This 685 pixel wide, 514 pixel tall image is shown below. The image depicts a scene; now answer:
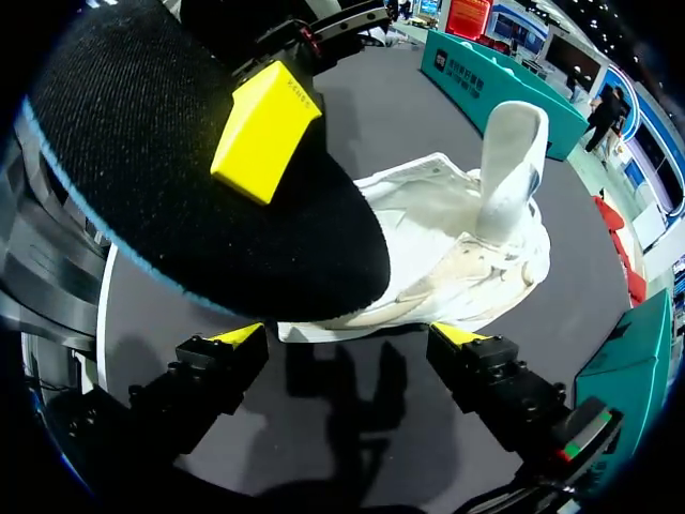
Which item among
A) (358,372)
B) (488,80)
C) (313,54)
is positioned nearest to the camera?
(313,54)

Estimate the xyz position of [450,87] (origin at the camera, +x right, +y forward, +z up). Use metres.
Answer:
(0.230, 0.378, 0.355)

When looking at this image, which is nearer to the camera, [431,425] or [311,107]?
[311,107]

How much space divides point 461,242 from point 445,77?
51.0 centimetres

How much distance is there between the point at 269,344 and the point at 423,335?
13.4 centimetres

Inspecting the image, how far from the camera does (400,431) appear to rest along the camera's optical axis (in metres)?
0.140

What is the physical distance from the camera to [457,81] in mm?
346

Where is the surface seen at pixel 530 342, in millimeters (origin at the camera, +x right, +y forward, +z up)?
(200, 171, -105)

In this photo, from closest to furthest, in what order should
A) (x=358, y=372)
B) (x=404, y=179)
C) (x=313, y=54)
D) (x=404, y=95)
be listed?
(x=313, y=54) → (x=404, y=179) → (x=358, y=372) → (x=404, y=95)

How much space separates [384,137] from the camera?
0.298 m

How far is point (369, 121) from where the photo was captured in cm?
31.8

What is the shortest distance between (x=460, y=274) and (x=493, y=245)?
0.025m

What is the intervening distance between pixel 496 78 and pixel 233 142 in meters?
0.425

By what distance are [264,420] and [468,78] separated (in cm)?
59.4

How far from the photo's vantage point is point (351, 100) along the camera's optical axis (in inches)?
13.85

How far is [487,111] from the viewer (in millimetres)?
296

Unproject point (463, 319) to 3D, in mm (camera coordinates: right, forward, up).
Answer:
(88, 148, -56)

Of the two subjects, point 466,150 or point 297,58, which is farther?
point 466,150

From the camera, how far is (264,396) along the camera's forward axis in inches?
5.97

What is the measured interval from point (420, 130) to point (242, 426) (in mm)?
439

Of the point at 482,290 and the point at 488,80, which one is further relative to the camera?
the point at 488,80

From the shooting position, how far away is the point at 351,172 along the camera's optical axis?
0.263 m

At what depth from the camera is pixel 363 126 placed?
0.310 m
